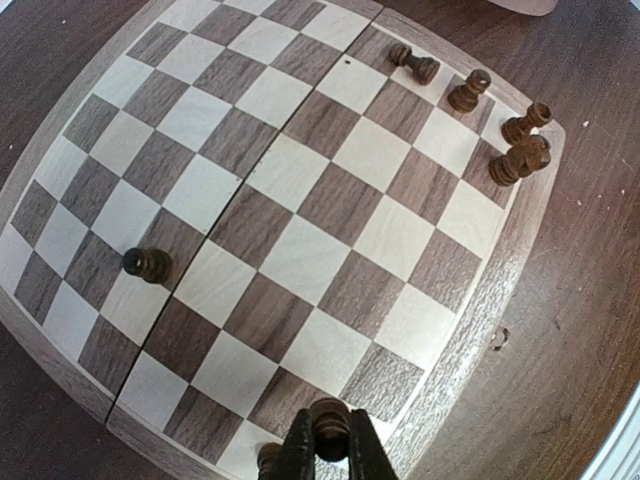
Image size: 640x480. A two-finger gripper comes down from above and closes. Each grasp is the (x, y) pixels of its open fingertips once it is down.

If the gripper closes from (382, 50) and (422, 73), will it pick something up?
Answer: No

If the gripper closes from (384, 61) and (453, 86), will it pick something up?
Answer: No

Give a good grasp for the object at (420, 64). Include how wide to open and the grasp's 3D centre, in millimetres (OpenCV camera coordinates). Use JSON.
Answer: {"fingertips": [[393, 85], [424, 52]], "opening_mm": 35, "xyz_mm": [44, -100, 164]}

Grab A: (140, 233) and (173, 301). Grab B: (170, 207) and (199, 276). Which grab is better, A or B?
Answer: A

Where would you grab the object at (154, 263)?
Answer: [[148, 307], [163, 228]]

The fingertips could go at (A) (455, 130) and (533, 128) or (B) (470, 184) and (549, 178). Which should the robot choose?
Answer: B

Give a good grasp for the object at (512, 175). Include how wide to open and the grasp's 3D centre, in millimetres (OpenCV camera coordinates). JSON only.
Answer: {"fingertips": [[470, 134], [548, 195]], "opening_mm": 55, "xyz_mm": [95, -44, 155]}

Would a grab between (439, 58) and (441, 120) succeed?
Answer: No

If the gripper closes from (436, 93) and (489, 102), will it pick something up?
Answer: Yes

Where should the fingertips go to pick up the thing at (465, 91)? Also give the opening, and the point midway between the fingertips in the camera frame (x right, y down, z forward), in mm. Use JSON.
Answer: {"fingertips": [[438, 78], [488, 119]], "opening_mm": 36, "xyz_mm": [73, -82, 161]}

